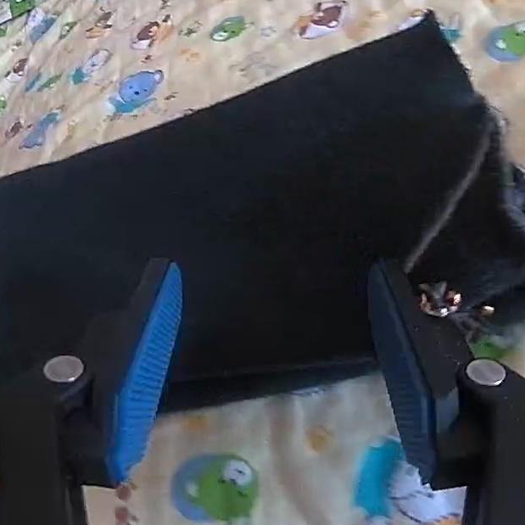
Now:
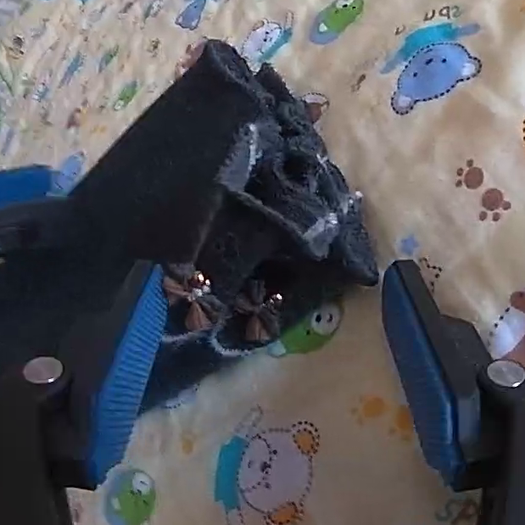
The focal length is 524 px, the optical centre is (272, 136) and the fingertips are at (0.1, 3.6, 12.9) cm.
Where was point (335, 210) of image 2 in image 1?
out of view
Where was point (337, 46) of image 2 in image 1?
[518, 69]
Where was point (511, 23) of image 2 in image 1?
out of view
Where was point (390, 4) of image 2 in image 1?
out of view
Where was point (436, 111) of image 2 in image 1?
out of view
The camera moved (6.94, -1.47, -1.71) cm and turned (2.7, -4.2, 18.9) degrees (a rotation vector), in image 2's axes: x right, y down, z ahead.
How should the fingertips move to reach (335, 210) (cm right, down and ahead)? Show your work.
Same point in image 1: out of view, so can't triangulate
Depth by eye ≈ 13.3 cm
Right of the camera = (x − centre x) × depth / focal length = (335 − 272) × 13.3 / 524 = 1.6 cm
Down from the camera = (y − centre y) × depth / focal length = (210 − 136) × 13.3 / 524 = 1.9 cm
Offset = (right, down, depth) − fingertips = (1.6, 1.9, 13.3) − (0.1, 3.6, 12.9) = (1.5, -1.7, 0.4) cm
Would the fingertips close on that exact spot? maybe
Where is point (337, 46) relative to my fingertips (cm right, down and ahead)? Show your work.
Same point in image 1: (518, 69)
Lens distortion: too large to triangulate
Depth by eye ≈ 19.3 cm
Right of the camera = (x − centre x) × depth / focal length = (337 − 272) × 19.3 / 524 = 2.4 cm
Down from the camera = (y − centre y) × depth / focal length = (46 − 136) × 19.3 / 524 = -3.3 cm
Offset = (right, down, depth) − fingertips = (2.4, -3.3, 19.3) − (0.1, 3.6, 12.9) = (2.3, -6.9, 6.4) cm
Would the fingertips close on that exact spot? no
